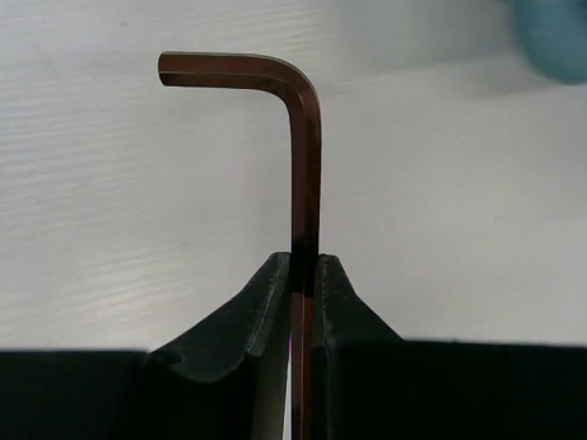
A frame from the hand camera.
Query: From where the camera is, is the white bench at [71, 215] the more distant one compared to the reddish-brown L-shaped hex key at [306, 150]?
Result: yes
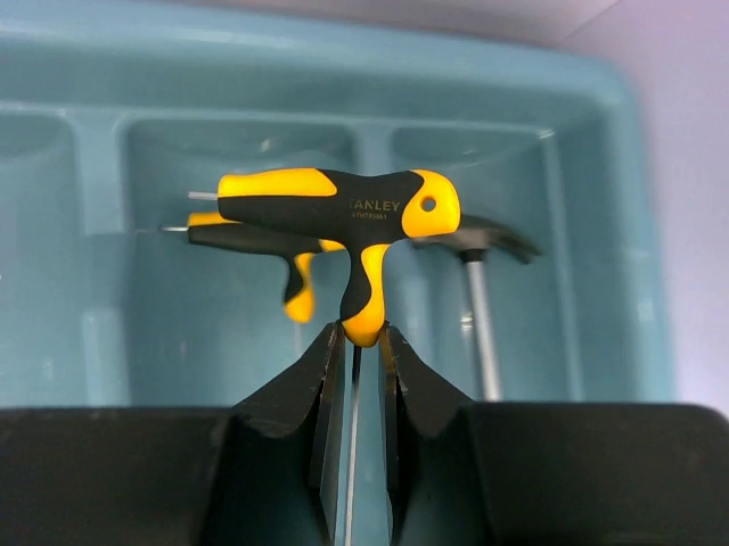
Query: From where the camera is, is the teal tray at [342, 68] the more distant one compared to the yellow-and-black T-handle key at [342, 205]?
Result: yes
